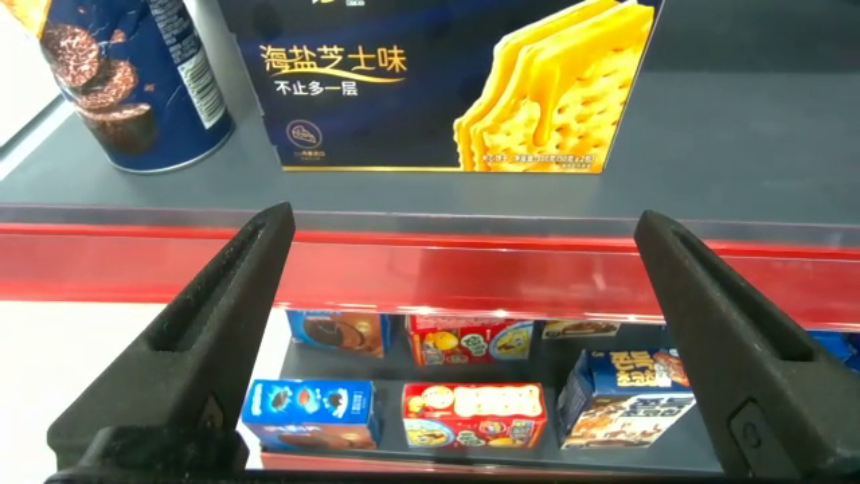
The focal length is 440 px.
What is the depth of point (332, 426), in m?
0.454
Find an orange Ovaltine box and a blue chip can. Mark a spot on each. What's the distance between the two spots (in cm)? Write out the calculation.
Orange Ovaltine box: at (452, 340), depth ≈ 52.3 cm
Blue chip can: at (124, 51), depth ≈ 17.8 cm
Difference across the image ≈ 24.4 cm
Depth difference = 52.3 - 17.8 = 34.5 cm
Total distance = √(difference across the image² + depth difference²) = √(24.4² + 34.5²) = 42.3 cm
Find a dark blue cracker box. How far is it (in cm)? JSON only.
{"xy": [303, 414], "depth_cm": 45.6}
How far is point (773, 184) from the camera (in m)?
0.210
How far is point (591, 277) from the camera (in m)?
0.195
